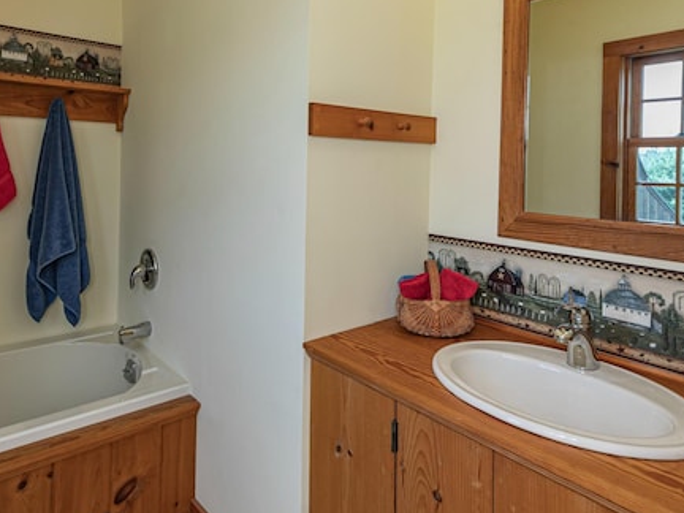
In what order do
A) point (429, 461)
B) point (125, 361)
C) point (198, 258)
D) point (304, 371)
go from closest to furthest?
point (429, 461), point (304, 371), point (198, 258), point (125, 361)

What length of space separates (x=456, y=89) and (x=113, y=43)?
173 cm

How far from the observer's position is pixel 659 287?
1.24 m

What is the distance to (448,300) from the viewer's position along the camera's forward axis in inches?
56.4

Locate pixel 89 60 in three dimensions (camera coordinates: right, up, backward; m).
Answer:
(-1.24, 0.96, -2.14)

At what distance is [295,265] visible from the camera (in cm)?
131

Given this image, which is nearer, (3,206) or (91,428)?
(91,428)

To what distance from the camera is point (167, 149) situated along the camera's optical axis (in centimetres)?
187

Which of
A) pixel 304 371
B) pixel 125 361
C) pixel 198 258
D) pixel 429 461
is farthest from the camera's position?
pixel 125 361

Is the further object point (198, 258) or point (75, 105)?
point (75, 105)

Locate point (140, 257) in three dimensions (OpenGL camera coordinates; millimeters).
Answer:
(-956, -3, -2135)

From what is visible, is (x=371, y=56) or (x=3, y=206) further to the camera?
(x=3, y=206)

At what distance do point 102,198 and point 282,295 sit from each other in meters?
1.46

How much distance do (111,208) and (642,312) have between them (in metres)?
2.21

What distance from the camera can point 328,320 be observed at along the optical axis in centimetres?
137

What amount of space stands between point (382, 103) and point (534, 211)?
535 mm

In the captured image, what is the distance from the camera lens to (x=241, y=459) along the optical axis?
156 cm

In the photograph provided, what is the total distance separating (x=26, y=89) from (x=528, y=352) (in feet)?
7.35

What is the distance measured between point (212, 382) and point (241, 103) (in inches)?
38.0

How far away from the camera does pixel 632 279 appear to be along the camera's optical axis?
4.21ft

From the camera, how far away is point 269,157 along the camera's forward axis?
1360 millimetres

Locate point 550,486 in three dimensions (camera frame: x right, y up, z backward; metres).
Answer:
(0.34, -0.38, -0.87)

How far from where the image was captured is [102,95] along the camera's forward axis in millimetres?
2193
